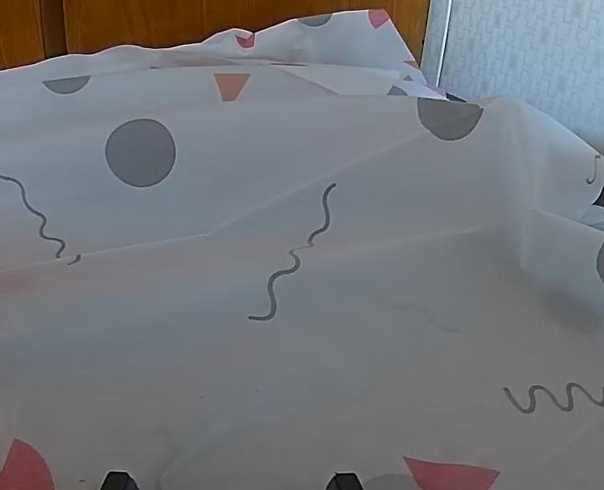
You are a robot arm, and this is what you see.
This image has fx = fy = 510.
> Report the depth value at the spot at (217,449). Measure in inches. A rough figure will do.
It's about 5 in away.
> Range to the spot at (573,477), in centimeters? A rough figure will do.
It's roughly 13 cm from the lens.
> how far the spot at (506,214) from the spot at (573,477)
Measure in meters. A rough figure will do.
They're about 0.12 m apart.
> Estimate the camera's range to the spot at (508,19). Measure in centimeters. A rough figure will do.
46 cm from the camera.
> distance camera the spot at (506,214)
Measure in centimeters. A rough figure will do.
22 cm, roughly.
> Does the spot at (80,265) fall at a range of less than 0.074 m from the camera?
no
